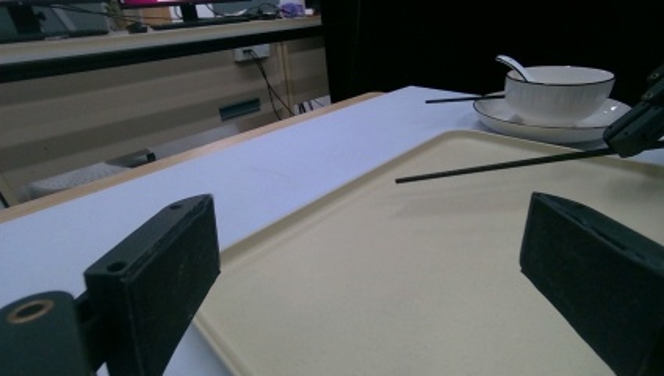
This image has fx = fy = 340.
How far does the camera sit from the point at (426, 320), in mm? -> Its depth is about 198 millimeters.
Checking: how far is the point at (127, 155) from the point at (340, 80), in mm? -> Around 931 millimeters, point to point.
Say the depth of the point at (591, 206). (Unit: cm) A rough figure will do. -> Depth: 29 centimeters.
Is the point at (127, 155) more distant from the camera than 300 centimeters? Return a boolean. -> False
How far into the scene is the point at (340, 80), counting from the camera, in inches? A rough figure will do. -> I'd say 60 inches.
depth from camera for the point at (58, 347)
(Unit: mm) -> It's about 48 millimeters away.
